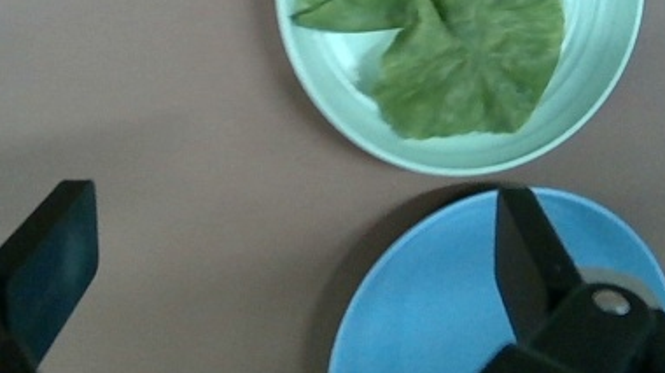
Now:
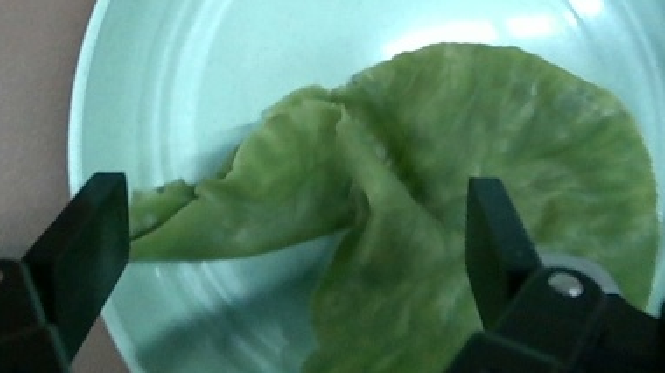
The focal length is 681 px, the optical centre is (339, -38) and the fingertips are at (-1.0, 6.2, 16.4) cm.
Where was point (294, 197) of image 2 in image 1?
[378, 7]
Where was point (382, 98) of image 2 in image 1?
out of view
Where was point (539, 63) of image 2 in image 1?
out of view
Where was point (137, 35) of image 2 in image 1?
out of view
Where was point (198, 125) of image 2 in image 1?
out of view
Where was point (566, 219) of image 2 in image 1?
[513, 43]
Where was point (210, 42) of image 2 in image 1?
out of view
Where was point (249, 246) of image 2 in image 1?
[352, 27]
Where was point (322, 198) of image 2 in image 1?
[390, 10]
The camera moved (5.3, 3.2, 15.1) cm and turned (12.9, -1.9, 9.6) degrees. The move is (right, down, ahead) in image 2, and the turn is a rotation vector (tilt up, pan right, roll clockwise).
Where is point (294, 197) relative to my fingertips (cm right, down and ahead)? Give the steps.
Match in image 1: (378, 7)
Lens distortion: small
Without the rotation = (378, 7) rotated by (-12.9, 1.9, -9.6) degrees = (423, 156)
Shift in x = 423 - 294 = 129 px
Pixels from centre = 423 - 339 = 84 px
Depth = (focal length * move right - pixels from centre * move ahead) / shift = (681 * 5.3 - 84 * 15.1) / 129 = (3609.3 - 1268.4) / 129 = 2340.9 / 129 = 18.1 cm
Right of the camera = (x - centre x) * depth / focal length = (294 - 339) * 18.1 / 681 = -1.2 cm
Down from the camera = (y - centre y) * depth / focal length = (197 - (-38)) * 18.1 / 681 = 6.2 cm
Offset = (right, down, depth) - fingertips = (-1.2, 6.2, 18.1) - (-1.0, 6.2, 16.4) = (-0.2, 0.0, 1.7) cm
Between the fingers? no
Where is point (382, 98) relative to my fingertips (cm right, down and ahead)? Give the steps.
Match in image 1: out of view, so can't triangulate
Estimated depth: about 18.8 cm
Right of the camera = (x - centre x) * depth / focal length = (382 - 339) * 18.8 / 681 = 1.2 cm
Down from the camera = (y - centre y) * depth / focal length = (98 - (-38)) * 18.8 / 681 = 3.8 cm
Offset = (right, down, depth) - fingertips = (1.2, 3.8, 18.8) - (-1.0, 6.2, 16.4) = (2.2, -2.4, 2.4) cm
Between the fingers? no
